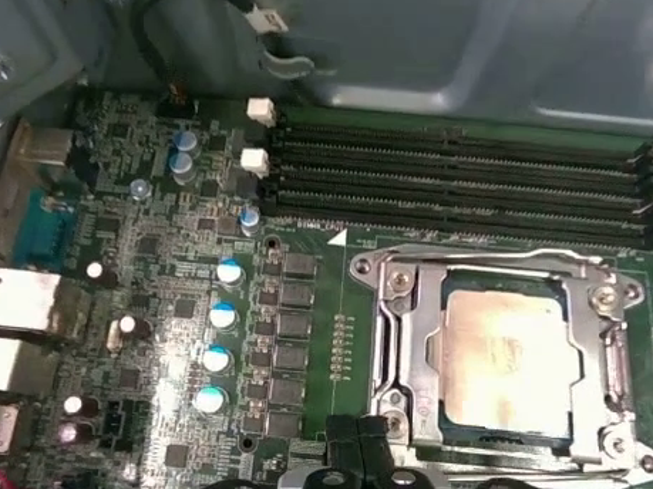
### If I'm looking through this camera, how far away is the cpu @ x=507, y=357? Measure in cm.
18.1

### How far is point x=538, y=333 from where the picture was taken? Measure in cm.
18.4

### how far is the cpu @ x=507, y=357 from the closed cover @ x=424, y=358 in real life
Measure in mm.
26

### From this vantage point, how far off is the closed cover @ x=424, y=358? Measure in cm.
18.1

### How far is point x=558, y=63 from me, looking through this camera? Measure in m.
0.184

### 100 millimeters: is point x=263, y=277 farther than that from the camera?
yep

